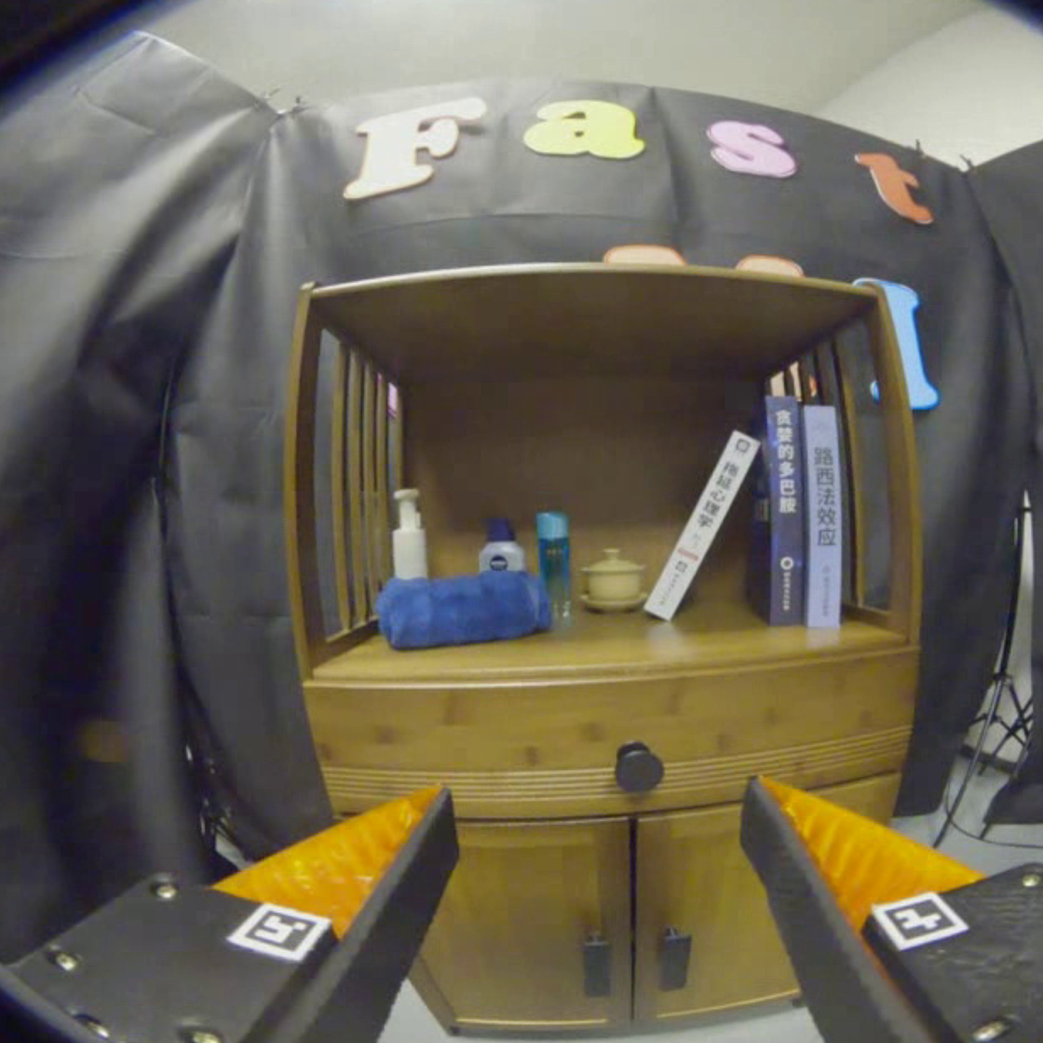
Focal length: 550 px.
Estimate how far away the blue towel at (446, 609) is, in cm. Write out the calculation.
Actual span ≈ 17.4 cm
Edges: (378, 616), (549, 601)
Span in pixels = √((549 - 378)² + (616 - 601)²) = 172 px
Depth = focal length · actual span / span in pixels = 550 · 17.4 / 172 = 55.6 cm
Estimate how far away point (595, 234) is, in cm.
74.5
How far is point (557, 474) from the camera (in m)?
0.775
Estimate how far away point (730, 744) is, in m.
0.440
